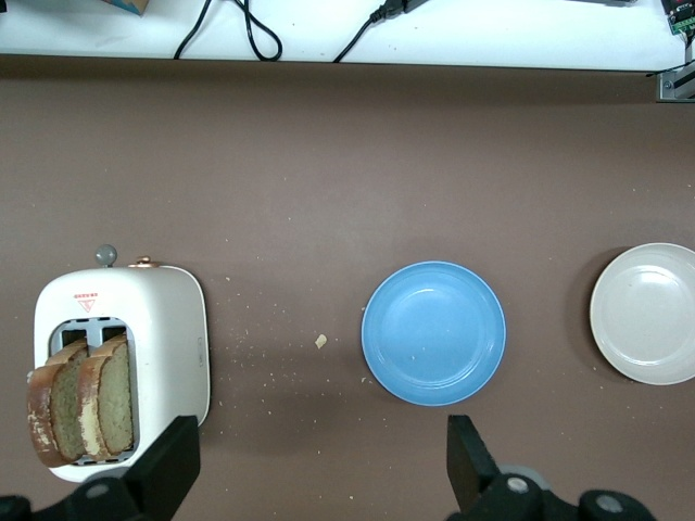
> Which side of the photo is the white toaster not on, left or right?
right
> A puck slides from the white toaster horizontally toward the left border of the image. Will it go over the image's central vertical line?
no
